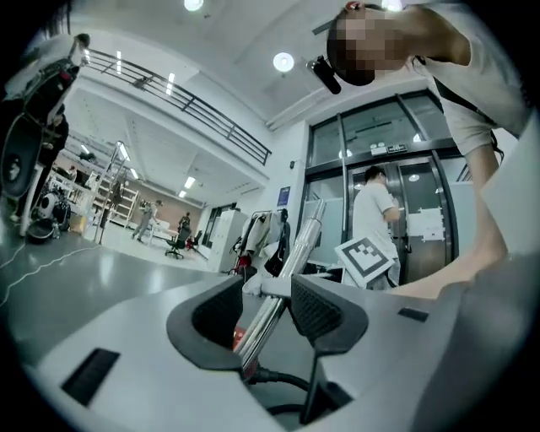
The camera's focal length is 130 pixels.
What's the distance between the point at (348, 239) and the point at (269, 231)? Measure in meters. It's about 1.340 m.
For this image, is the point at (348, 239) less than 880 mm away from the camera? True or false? false
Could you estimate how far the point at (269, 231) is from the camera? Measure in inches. It's roughly 86.3 in from the lens.
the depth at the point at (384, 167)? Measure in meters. Looks like 1.710 m.
